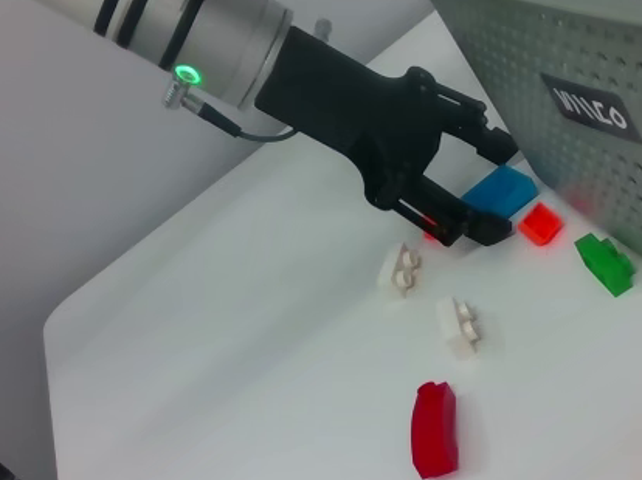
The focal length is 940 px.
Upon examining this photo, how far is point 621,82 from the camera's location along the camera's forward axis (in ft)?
1.006

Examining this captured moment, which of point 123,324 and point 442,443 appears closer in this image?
point 442,443

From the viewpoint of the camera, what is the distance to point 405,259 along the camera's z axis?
525mm

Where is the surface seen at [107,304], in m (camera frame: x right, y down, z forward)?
(-0.168, 0.051, 0.742)

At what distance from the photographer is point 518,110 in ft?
1.422

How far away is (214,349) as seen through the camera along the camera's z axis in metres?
0.591

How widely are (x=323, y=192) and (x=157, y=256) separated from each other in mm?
167

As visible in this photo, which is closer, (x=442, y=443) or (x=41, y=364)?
(x=442, y=443)

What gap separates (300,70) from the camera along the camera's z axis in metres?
0.443

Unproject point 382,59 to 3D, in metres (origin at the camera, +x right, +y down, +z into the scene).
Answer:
(0.051, -0.150, 0.784)

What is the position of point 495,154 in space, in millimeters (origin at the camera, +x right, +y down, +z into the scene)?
(99, -49, 531)

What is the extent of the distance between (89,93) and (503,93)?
437 millimetres

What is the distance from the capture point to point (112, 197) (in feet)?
2.670

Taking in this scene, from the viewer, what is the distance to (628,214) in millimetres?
390

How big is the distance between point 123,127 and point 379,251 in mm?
322

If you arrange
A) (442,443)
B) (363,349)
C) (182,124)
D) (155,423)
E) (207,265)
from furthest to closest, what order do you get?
(182,124), (207,265), (155,423), (363,349), (442,443)

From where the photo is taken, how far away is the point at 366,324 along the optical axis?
0.514 metres

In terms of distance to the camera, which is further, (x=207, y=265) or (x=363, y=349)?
(x=207, y=265)

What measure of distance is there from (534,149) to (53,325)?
46.5cm

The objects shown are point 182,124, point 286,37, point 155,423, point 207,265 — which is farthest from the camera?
point 182,124

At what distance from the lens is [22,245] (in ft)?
2.645

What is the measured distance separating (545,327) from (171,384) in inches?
10.27

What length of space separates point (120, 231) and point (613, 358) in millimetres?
533
